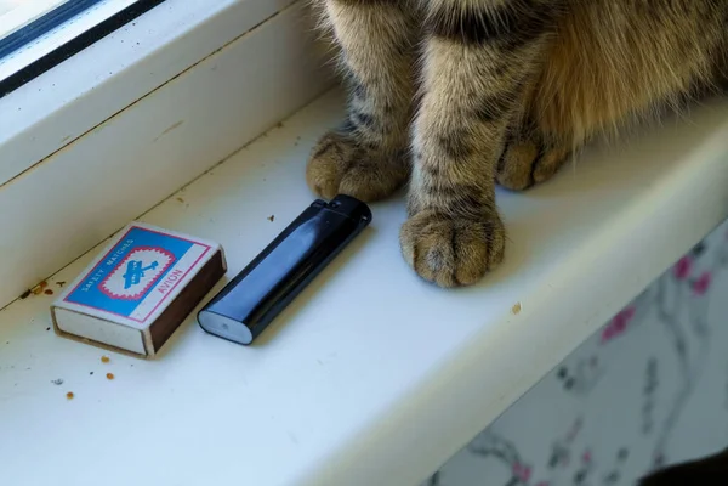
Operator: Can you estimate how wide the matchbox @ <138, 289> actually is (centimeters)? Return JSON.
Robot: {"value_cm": 3.5}
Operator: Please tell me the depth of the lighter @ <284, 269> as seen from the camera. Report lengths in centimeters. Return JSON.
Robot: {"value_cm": 49.1}
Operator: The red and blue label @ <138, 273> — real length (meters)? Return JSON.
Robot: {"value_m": 0.047}
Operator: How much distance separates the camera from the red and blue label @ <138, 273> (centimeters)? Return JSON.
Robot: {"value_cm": 49.1}
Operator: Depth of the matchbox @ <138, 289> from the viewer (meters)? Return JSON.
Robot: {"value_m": 0.485}
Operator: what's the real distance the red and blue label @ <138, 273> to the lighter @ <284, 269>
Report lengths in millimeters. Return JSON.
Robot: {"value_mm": 45}
